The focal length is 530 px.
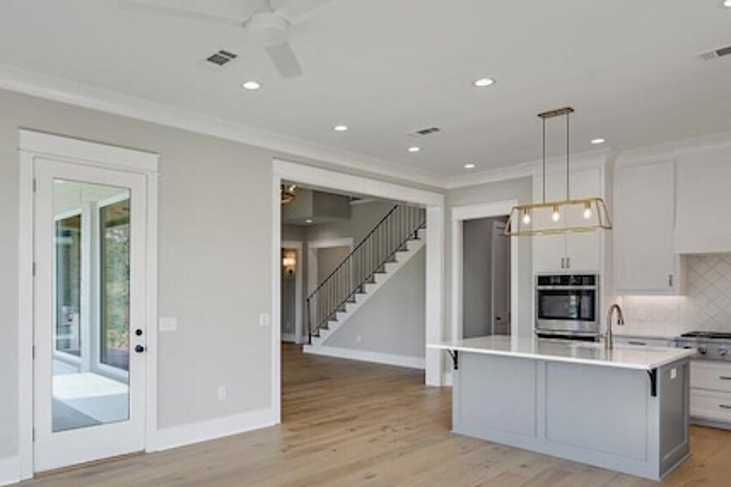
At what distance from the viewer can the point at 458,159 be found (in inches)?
272

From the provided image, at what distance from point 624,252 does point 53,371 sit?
20.3ft

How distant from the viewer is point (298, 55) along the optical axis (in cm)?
372

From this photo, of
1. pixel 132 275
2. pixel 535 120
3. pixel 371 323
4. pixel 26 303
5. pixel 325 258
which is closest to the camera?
pixel 26 303

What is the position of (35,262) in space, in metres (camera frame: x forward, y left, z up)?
(3.78, 2.53, -0.14)

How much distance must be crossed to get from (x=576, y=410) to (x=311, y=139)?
11.9ft

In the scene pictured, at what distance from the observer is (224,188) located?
5.14 metres

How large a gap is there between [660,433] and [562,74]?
2786 mm

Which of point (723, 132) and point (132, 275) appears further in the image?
point (723, 132)

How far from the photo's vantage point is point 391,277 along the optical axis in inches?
401

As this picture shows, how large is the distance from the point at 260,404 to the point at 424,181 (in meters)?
3.94

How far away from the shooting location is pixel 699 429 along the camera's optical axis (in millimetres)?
5841

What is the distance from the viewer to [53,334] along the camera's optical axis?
3841mm

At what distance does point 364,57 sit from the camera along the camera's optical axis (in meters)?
3.83

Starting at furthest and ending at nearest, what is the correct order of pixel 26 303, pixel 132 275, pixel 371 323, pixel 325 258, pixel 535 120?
pixel 325 258
pixel 371 323
pixel 535 120
pixel 132 275
pixel 26 303

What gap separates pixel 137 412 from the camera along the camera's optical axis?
4288mm

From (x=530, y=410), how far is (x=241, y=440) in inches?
105

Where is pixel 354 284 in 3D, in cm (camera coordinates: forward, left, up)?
(1172, 29, -92)

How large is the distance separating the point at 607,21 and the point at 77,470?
481 centimetres

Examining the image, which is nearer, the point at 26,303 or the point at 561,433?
the point at 26,303

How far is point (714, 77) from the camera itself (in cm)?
450

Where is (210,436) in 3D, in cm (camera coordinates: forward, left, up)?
(480, 148, -184)

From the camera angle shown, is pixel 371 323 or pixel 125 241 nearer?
pixel 125 241
